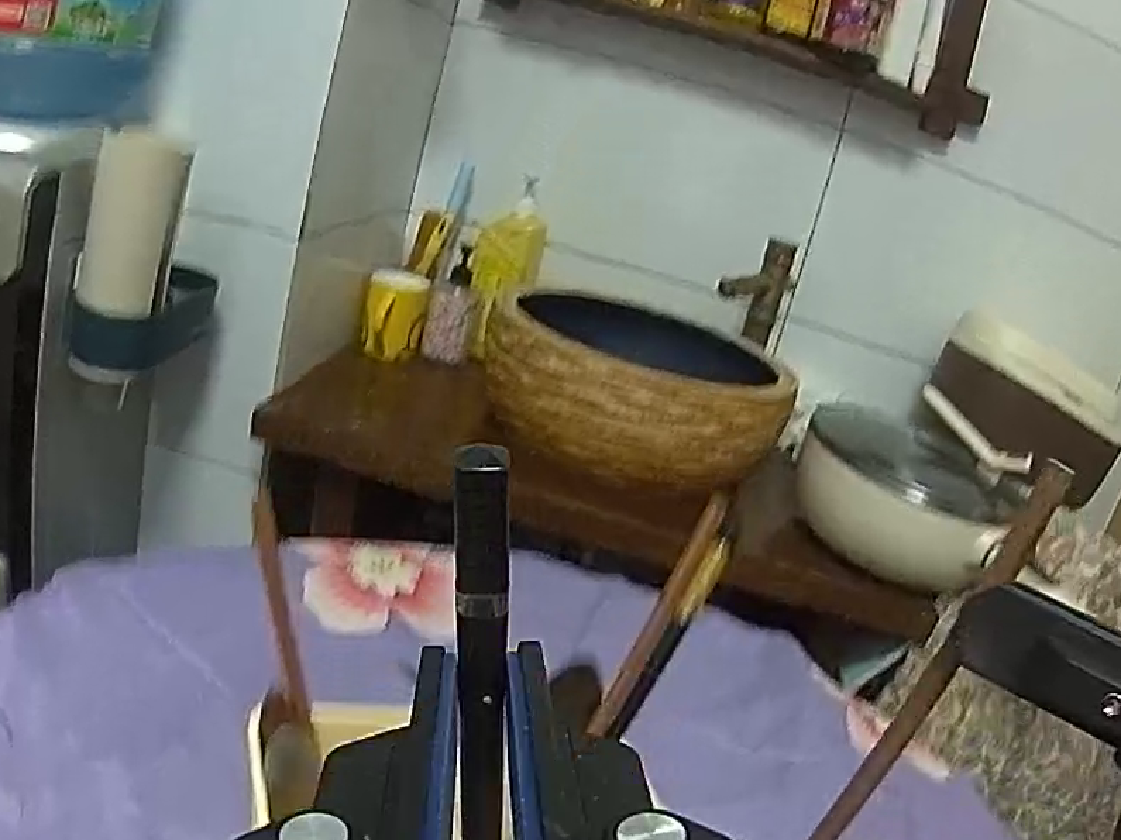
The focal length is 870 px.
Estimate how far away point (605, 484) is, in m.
0.940
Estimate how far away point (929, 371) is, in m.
1.199
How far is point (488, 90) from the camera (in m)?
1.201
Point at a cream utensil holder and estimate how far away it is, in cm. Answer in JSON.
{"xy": [265, 754], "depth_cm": 27.2}
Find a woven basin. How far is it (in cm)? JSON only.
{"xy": [643, 402], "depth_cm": 86.7}
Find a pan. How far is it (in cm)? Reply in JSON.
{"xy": [897, 486], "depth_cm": 81.9}
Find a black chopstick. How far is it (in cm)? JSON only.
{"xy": [484, 571], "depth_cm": 10.8}
